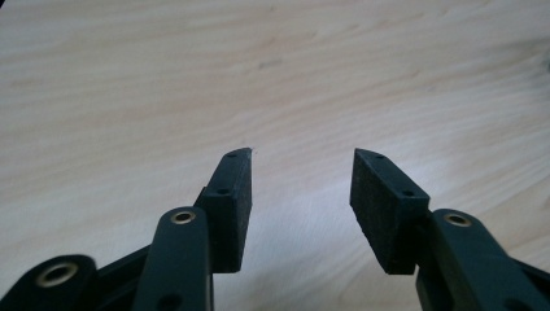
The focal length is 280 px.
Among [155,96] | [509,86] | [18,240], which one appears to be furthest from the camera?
[509,86]

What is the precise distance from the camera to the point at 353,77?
27.8 cm

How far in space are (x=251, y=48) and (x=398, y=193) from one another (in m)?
0.258

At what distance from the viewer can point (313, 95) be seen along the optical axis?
26.4cm

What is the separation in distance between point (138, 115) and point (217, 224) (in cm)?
20.0

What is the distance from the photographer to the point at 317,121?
0.817ft

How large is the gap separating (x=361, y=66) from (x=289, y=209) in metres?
0.171

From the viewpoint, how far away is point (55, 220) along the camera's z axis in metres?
0.194

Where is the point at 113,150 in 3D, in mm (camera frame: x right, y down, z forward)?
(-128, -4, 222)

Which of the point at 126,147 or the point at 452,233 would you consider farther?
the point at 126,147

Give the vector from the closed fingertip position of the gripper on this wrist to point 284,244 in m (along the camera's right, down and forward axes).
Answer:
(-0.003, 0.055, 0.084)

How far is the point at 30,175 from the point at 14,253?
57 mm

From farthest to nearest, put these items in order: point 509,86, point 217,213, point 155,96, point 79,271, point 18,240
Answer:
point 509,86
point 155,96
point 18,240
point 217,213
point 79,271

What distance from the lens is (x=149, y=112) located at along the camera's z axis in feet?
0.797

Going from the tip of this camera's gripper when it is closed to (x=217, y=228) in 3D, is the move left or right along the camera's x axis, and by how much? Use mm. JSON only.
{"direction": "left", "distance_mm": 25}

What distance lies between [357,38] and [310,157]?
0.166 meters

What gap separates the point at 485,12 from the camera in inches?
13.82

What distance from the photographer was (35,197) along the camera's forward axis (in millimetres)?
202

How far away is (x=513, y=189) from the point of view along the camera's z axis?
0.224 metres

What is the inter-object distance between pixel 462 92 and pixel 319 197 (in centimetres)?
18.8

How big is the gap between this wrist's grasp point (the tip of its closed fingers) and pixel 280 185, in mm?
105

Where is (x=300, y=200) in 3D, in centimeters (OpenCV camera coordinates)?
(1.9, 3.4, 21.3)

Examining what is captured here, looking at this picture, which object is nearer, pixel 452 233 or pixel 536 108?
pixel 452 233

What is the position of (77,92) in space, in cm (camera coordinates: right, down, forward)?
(-17.8, -5.7, 25.1)

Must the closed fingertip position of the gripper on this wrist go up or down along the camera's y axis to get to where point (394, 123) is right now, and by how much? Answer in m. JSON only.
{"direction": "up", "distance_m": 0.036}

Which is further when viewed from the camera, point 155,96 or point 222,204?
point 155,96

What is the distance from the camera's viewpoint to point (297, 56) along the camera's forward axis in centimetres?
29.0
